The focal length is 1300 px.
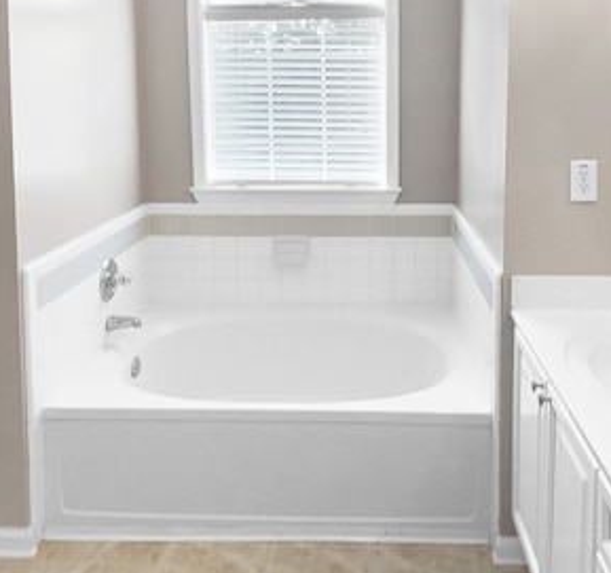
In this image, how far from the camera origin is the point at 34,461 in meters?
3.98

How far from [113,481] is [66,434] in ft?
0.68

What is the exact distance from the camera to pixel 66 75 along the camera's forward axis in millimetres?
4380

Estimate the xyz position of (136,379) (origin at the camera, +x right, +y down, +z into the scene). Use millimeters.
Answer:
(-617, 340, 4740)

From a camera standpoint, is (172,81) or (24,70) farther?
(172,81)

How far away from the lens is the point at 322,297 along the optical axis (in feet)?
18.4

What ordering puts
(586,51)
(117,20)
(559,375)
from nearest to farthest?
(559,375), (586,51), (117,20)

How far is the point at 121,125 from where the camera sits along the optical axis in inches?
204

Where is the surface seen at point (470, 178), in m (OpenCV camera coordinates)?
(0.61, -0.39, 4.83)

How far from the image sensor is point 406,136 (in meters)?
5.53

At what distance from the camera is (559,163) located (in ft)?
12.1

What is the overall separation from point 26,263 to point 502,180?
1429mm

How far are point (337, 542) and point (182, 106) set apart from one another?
229 cm

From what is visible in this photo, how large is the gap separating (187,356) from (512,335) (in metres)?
1.83

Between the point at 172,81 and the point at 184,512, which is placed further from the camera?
the point at 172,81

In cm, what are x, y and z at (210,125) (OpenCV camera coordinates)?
(-41, -68, 563)

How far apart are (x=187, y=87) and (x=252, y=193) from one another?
20.4 inches

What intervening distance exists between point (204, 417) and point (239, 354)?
134cm

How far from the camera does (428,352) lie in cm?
498

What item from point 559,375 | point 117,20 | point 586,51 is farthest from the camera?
point 117,20

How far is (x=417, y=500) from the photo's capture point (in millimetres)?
4003

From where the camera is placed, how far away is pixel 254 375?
5.35 m

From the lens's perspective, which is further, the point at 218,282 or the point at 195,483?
the point at 218,282
